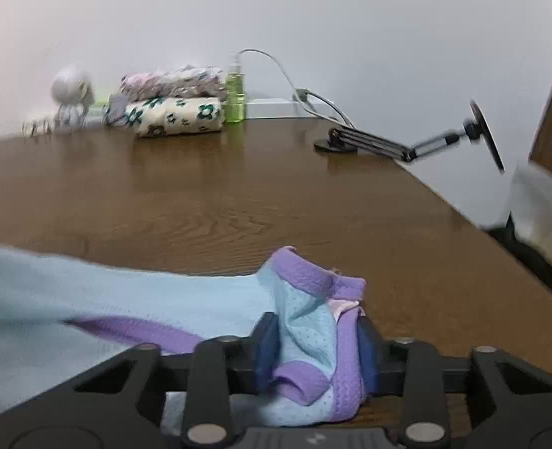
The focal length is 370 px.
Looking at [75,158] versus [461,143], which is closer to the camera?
[75,158]

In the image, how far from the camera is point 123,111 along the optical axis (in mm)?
664

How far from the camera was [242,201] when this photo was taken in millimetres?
318

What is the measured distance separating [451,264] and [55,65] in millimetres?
844

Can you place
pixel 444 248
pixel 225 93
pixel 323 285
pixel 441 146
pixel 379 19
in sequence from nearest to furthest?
pixel 323 285 < pixel 444 248 < pixel 441 146 < pixel 225 93 < pixel 379 19

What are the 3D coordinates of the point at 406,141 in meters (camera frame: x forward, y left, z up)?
(0.763, -0.279, 0.182)

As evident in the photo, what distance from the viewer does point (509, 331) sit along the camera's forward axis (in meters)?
0.16

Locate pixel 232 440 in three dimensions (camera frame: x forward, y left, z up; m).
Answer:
(0.054, 0.008, -0.035)

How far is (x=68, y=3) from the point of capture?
613mm

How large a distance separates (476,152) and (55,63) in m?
0.99

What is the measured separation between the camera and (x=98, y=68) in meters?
0.68

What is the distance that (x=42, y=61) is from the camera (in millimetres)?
660

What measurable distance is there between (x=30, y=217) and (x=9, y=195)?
0.344ft

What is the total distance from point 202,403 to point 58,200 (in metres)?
0.34

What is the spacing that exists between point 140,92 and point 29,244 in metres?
0.33

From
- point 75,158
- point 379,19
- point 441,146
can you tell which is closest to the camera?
point 441,146

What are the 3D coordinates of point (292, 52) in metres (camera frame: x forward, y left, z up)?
(0.688, -0.027, 0.342)

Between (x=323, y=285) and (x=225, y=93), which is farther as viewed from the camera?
(x=225, y=93)

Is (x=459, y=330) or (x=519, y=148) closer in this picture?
(x=459, y=330)

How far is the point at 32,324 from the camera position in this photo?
0.523 feet

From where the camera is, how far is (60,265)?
19.7 cm

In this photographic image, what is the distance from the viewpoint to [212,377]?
2.94 inches

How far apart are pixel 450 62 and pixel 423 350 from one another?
0.79m
